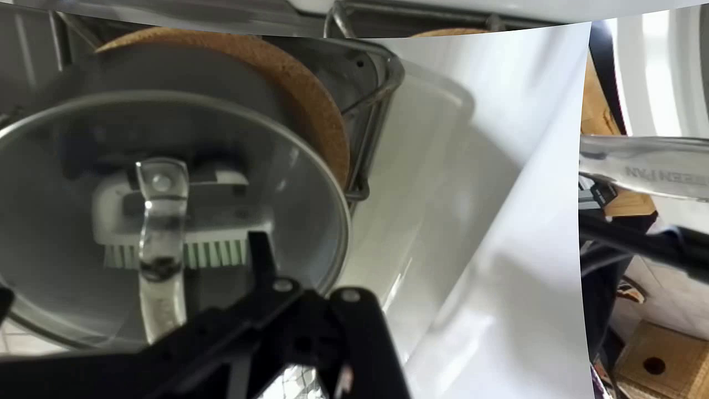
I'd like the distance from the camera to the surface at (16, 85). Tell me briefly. About 0.324 meters.
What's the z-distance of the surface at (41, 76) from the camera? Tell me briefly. 0.320 meters.
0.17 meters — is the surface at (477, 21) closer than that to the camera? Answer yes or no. No
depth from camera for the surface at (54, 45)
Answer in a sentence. It's about 0.309 meters away.
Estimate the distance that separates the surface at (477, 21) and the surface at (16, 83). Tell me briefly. Approximately 0.359 meters.
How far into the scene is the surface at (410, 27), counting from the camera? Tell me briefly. Maybe 0.294 meters.
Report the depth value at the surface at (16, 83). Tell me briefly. 0.323 meters.
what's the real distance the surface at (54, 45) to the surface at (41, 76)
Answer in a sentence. It's about 0.029 meters.
